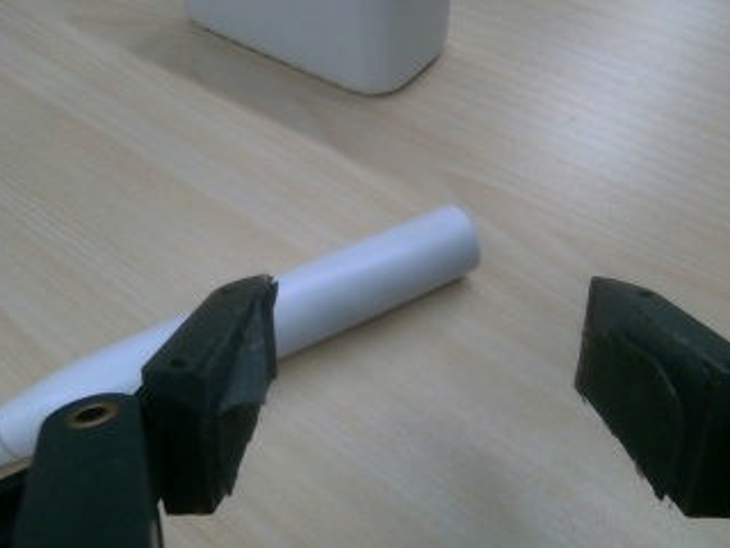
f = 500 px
### Report the depth value at the white box at <327, 35>. Report lengths in centimeters. Tell me briefly.
The distance between the lens and the white box at <327, 35> is 22.0 centimetres.

### Camera distance of the surface at <598, 49>? Report lengths in centimeters. Tell me briefly.
In this image, the depth of the surface at <598, 49> is roughly 25.1 centimetres.

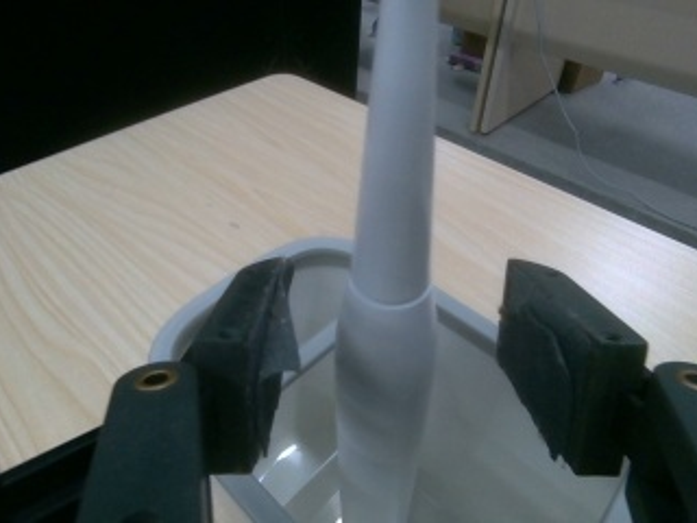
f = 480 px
### Report the depth value at the surface at <534, 25>. Report lengths in centimeters. Tell me briefly.
The distance between the lens and the surface at <534, 25> is 162.3 centimetres.

### Camera distance of the white handle at <397, 164>? Report lengths in centimeters. Tell me briefly.
In this image, the depth of the white handle at <397, 164> is roughly 7.3 centimetres.

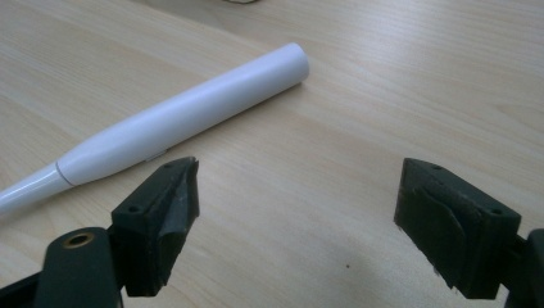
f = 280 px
### Report the depth value at the surface at <64, 21>. Report lengths in centimeters. Tell me briefly.
The distance between the lens and the surface at <64, 21> is 23.9 centimetres.

### Camera distance of the toothbrush handle at <186, 118>? Report lengths in centimeters. Tell me briefly.
In this image, the depth of the toothbrush handle at <186, 118> is roughly 15.9 centimetres.

